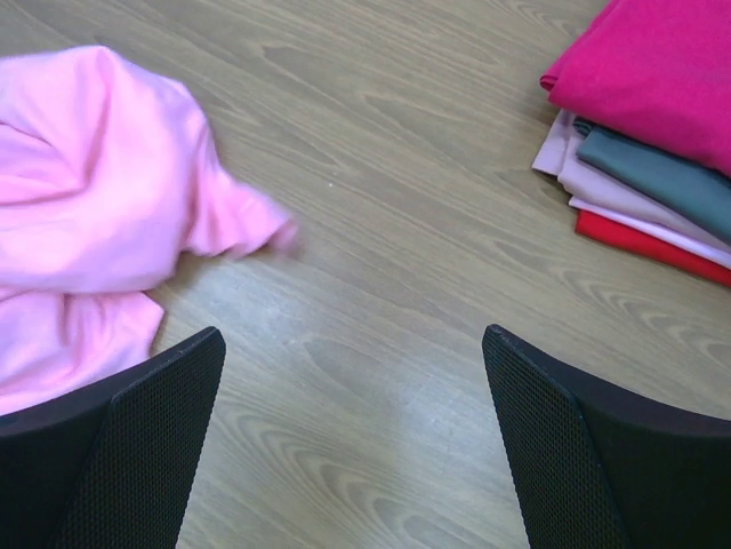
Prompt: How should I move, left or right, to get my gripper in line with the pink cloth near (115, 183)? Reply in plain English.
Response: Relative to the gripper, the pink cloth near (115, 183) is on the left.

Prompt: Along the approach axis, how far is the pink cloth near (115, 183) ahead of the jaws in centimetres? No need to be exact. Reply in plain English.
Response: Projected onto the approach axis, the distance from the fingertips to the pink cloth near (115, 183) comes to 19 cm.

